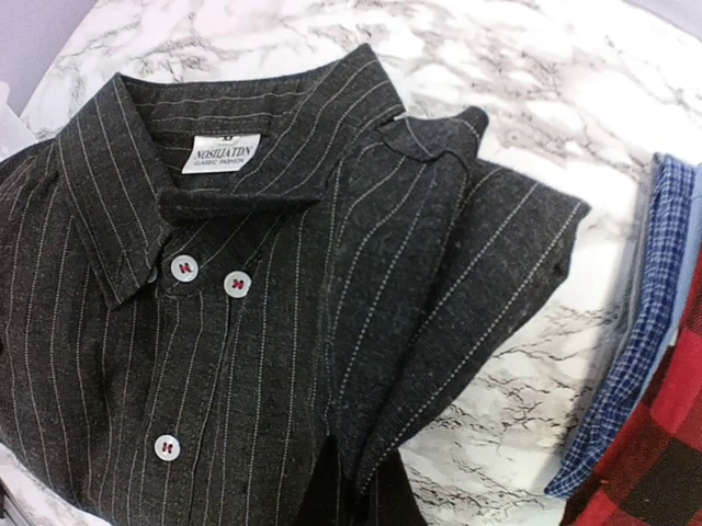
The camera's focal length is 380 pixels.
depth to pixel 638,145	20.4cm.
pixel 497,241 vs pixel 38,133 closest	Pixel 497,241.
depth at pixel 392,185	10.6cm.
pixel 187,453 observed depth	12.9cm.
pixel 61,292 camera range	13.1cm.
